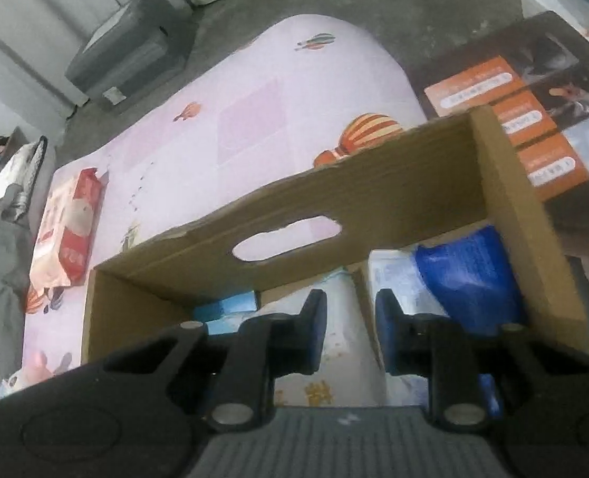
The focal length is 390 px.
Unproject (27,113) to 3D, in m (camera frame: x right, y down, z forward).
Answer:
(-1.977, -0.837, 2.274)

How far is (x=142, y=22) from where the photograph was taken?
1.539 metres

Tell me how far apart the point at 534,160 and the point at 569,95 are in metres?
0.089

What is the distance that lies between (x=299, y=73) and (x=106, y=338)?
35.7cm

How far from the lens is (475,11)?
100.9cm

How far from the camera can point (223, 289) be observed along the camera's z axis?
30.8 centimetres

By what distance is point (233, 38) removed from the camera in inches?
65.58

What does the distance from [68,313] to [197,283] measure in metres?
0.334

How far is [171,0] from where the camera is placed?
1.951m

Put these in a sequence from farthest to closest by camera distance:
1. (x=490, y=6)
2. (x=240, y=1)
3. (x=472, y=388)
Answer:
1. (x=240, y=1)
2. (x=490, y=6)
3. (x=472, y=388)

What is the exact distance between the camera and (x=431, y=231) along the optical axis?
245 millimetres

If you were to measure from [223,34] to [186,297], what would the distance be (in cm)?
179.1

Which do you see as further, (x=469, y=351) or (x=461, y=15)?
(x=461, y=15)

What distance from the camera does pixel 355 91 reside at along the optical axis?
1.317 ft

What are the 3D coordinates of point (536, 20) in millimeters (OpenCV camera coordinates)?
(280, -258, 348)

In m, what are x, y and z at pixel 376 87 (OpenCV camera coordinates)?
(0.087, -0.166, 0.402)

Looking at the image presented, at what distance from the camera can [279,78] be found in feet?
1.498

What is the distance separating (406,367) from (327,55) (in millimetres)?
441

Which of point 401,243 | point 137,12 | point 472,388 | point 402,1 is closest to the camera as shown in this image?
point 472,388

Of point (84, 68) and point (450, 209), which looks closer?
point (450, 209)

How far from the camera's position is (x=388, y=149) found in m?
0.182

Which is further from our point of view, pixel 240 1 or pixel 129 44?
pixel 240 1

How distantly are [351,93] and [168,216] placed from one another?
0.253 meters
